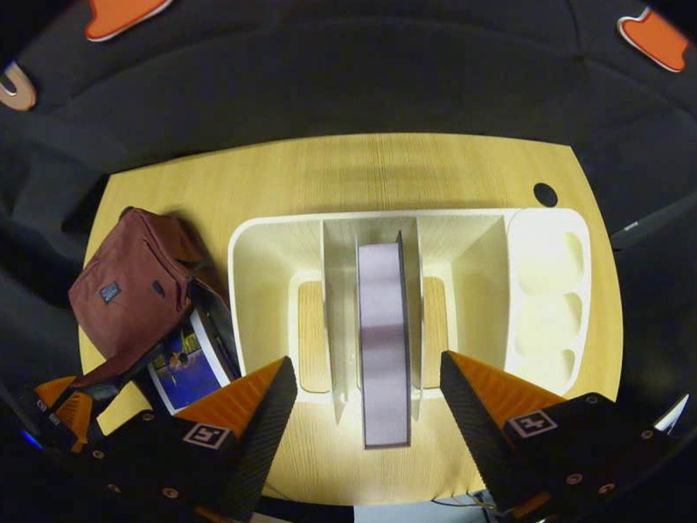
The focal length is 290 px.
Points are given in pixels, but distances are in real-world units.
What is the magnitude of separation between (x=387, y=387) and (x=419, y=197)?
33.9cm

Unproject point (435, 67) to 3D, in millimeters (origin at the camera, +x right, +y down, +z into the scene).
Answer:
(100, -251, 237)

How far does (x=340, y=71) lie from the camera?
0.817 feet

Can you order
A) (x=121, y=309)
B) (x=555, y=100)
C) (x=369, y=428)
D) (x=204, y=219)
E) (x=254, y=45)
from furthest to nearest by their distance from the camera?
(x=204, y=219) → (x=121, y=309) → (x=555, y=100) → (x=254, y=45) → (x=369, y=428)

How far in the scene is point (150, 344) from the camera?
322mm

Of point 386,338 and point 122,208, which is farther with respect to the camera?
point 122,208

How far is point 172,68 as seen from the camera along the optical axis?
192 millimetres

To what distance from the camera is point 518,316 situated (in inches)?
8.53

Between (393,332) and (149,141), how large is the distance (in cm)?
48.8

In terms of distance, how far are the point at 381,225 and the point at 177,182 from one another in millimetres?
471

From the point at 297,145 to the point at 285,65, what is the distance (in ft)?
0.747

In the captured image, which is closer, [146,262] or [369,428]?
[369,428]

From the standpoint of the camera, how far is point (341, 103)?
32.0 centimetres

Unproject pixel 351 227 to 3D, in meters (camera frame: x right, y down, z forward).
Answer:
(0.003, -0.033, 0.239)

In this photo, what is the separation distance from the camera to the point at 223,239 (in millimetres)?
431

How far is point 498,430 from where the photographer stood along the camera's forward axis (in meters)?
0.068

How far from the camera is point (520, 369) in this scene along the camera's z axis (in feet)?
0.693

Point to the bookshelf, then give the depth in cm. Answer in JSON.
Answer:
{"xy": [256, 250], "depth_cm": 27.3}

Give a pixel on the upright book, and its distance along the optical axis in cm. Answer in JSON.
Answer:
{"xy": [384, 338], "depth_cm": 15.8}
